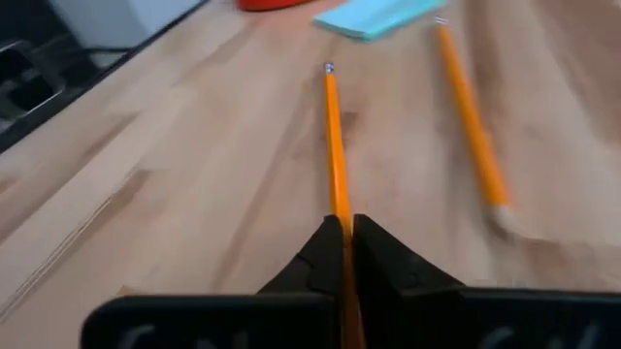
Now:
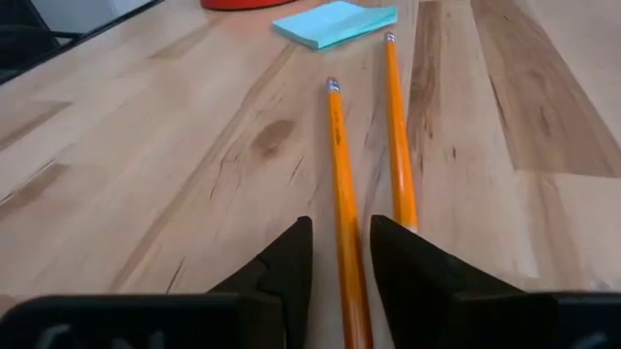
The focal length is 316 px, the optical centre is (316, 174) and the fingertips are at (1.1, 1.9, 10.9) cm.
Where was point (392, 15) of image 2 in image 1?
out of view
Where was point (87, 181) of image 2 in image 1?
[172, 183]
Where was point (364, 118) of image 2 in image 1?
[427, 106]
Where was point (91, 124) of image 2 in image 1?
[163, 130]
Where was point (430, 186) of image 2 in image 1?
[512, 164]
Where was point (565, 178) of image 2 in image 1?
out of view
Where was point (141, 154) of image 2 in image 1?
[215, 154]
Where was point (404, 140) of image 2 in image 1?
[477, 121]
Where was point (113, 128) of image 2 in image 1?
[183, 132]
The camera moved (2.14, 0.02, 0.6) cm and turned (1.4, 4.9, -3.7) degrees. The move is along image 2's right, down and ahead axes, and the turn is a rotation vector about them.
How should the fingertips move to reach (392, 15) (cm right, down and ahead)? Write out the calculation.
Same point in image 1: out of view, so can't triangulate
Estimated depth ≈ 25.3 cm
Right of the camera ≈ 6.1 cm
Down from the camera ≈ -12.9 cm
From the fingertips = (right, down, depth) - fingertips = (6.1, -12.9, 25.3) - (1.1, 1.9, 10.9) = (5.0, -14.8, 14.4) cm
Between the fingers? no
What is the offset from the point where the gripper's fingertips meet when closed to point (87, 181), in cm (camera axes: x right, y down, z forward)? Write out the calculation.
Same point in image 1: (172, 183)
Lens distortion: small
With the camera's turn undone = (172, 183) rotated by (-1.4, -4.9, 3.7) degrees = (137, 181)
Shift in x = 137 - 87 = 50 px
Pixels from centre = 137 - 316 = -179 px
Depth = (focal length * move right - pixels from centre * move ahead) / shift = (316 * 2.14 - (-179) * 0.6) / 50 = (676.24 - (-107.4)) / 50 = 783.64 / 50 = 15.7 cm
Right of the camera = (x - centre x) * depth / focal length = (87 - 316) * 15.7 / 316 = -11.4 cm
Down from the camera = (y - centre y) * depth / focal length = (181 - 174) * 15.7 / 316 = 0.3 cm
From the fingertips = (right, down, depth) - fingertips = (-11.4, 0.3, 15.7) - (1.1, 1.9, 10.9) = (-12.5, -1.6, 4.8) cm
Between the fingers? no
